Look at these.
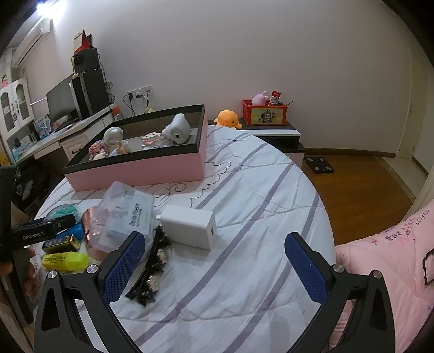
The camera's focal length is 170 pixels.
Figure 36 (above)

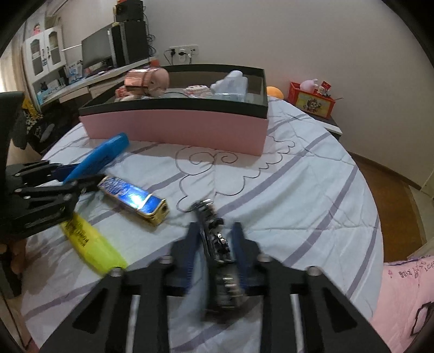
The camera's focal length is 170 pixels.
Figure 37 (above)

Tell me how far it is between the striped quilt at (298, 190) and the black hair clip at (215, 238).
Approximately 0.091 metres.
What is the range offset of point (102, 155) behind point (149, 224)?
It's 0.036 metres deeper.
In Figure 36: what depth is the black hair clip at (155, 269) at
The depth is 0.136 metres.
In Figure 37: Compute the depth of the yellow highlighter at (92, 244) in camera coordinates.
Approximately 0.094 metres.
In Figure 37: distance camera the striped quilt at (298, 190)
Its depth is about 0.141 metres.
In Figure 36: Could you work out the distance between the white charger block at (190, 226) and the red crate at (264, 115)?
The distance is about 1.185 metres.
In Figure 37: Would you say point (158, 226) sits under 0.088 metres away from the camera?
No.
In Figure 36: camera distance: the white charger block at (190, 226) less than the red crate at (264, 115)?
Yes.
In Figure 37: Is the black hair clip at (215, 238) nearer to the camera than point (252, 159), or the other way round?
Closer: the black hair clip at (215, 238)
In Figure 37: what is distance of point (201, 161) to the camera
I'd say 0.169 metres.
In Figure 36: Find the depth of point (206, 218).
About 0.145 metres from the camera.
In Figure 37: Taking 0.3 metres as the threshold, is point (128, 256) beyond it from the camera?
No.
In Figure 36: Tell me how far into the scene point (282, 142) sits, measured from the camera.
Maybe 1.092 metres.
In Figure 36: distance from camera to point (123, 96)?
Looks like 1.145 metres.
